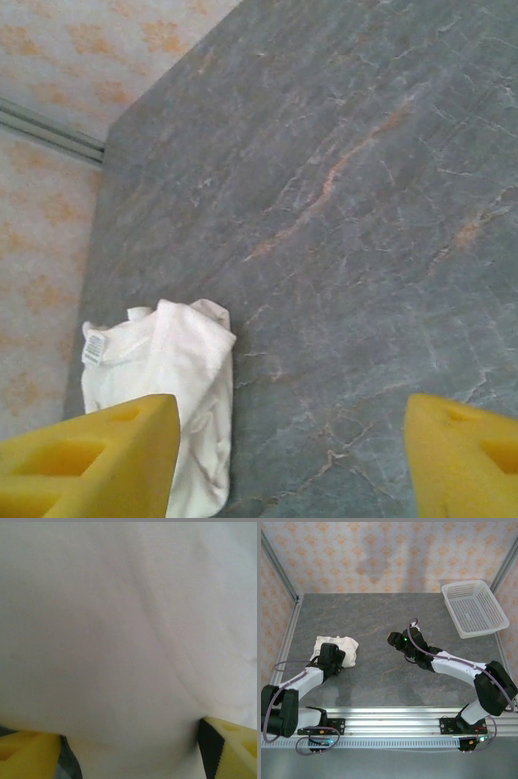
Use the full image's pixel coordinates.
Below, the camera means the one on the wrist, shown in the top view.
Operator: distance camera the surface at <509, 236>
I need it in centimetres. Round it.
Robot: 20 centimeters.
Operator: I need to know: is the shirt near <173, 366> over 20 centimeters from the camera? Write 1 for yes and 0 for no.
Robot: 1
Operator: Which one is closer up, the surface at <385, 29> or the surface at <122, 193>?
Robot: The surface at <385, 29>.
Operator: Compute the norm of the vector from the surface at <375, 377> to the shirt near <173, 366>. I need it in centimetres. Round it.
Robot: 15 centimeters.
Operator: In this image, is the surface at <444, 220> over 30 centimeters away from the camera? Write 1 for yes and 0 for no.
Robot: 0
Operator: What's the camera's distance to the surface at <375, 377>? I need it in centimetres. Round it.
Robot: 24 centimeters.
